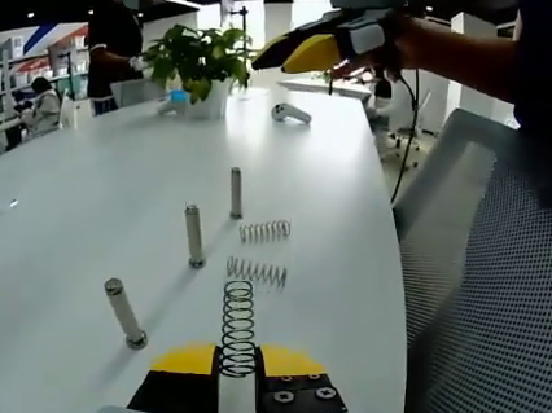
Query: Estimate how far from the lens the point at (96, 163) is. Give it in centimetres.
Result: Around 47.9cm
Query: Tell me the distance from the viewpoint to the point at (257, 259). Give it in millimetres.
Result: Around 258mm
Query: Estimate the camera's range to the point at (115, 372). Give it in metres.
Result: Around 0.137m
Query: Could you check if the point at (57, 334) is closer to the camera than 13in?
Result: Yes
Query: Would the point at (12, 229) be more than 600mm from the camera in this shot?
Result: No
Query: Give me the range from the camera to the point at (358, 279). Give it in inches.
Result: Around 9.5in
